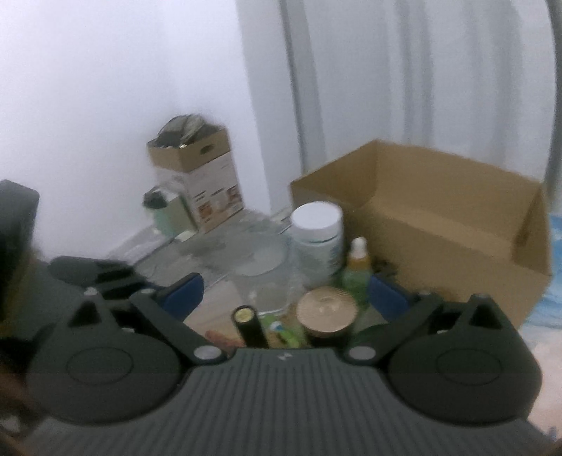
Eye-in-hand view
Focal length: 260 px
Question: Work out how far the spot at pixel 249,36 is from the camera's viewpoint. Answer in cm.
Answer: 92.8

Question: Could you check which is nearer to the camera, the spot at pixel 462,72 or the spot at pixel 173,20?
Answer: spot at pixel 462,72

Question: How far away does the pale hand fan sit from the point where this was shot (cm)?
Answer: Pale hand fan not visible

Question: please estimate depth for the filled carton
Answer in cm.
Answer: 119.2

